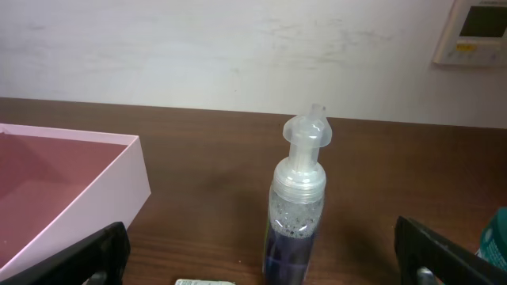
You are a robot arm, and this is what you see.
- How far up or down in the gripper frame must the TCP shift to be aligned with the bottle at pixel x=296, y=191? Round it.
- 0.04 m down
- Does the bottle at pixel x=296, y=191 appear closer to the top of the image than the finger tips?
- yes
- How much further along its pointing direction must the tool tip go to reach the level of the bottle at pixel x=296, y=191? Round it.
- 0.08 m
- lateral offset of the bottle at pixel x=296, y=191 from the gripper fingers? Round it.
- 0.03 m to the right
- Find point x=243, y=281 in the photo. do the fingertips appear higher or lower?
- higher
